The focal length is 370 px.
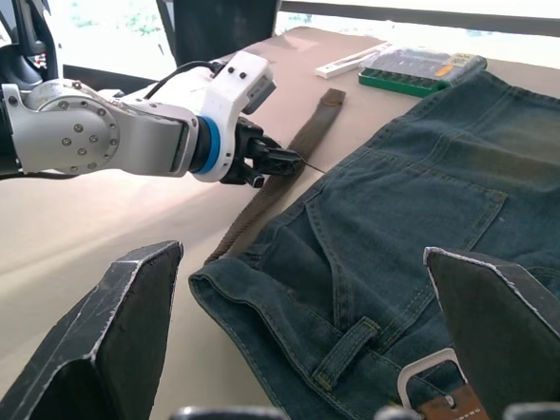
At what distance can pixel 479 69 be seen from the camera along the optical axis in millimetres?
526

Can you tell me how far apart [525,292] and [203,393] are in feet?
0.710

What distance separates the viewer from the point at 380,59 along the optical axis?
0.590 meters

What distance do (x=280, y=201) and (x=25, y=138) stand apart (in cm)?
21.4

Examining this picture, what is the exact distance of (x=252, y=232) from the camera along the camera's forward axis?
0.339 metres

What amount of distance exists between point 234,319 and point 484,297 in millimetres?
191

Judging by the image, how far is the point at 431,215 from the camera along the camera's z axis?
323mm

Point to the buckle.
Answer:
(433,372)

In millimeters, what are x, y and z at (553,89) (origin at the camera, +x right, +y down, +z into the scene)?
(360, -158, 483)

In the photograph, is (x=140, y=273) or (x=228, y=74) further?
(x=228, y=74)

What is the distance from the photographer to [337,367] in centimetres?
21.9

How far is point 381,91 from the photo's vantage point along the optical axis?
544 millimetres

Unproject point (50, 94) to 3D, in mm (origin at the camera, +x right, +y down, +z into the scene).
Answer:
(-151, -76, 244)

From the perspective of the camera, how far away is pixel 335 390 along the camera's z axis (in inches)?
8.55

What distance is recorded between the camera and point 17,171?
249 mm

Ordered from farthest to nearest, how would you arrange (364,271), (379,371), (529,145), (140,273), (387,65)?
(387,65)
(529,145)
(364,271)
(379,371)
(140,273)

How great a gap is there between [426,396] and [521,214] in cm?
18.8

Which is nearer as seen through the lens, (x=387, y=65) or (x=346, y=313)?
(x=346, y=313)
